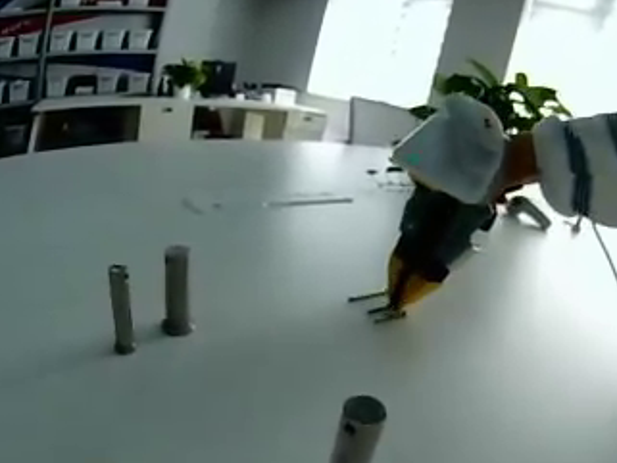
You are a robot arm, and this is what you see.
<question>The spot at (x=569, y=364) is how far from the camera?</question>
<answer>328 millimetres</answer>
<question>What's the distance from my viewpoint to the spot at (x=439, y=48)?</question>
<answer>3066 millimetres</answer>
<question>Find the distance between the spot at (x=102, y=300) and the camera.</question>
<answer>319 millimetres</answer>
<question>Work out how far the spot at (x=487, y=425) is from the camera's viewpoint.</question>
<answer>241 millimetres</answer>
<question>From where this photo was taken, how far away is the spot at (x=356, y=73)?</question>
<answer>3836 millimetres</answer>
<question>Checking: how far is the spot at (x=591, y=154) from my camera right now?</question>
<answer>264 millimetres</answer>
